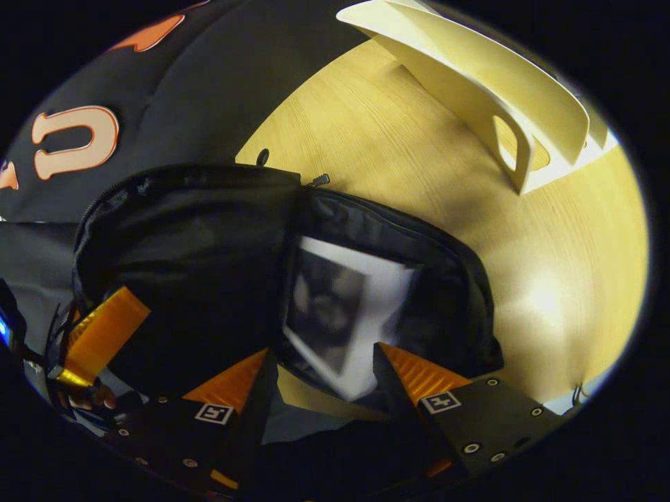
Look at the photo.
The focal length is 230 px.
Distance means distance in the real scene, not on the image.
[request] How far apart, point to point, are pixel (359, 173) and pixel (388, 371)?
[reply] Approximately 0.279 m.
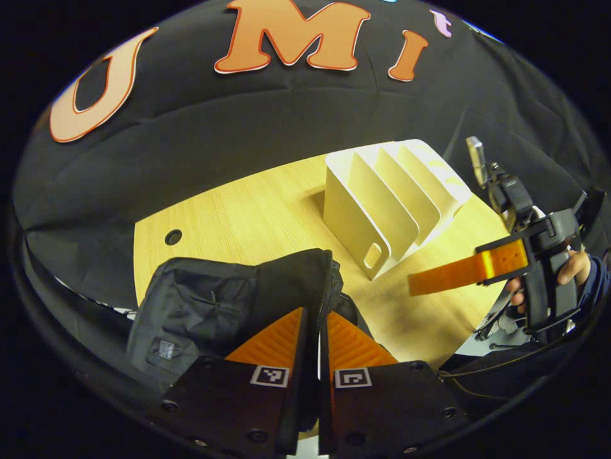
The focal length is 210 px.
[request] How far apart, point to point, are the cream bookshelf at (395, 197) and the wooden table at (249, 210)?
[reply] Approximately 0.378 m.
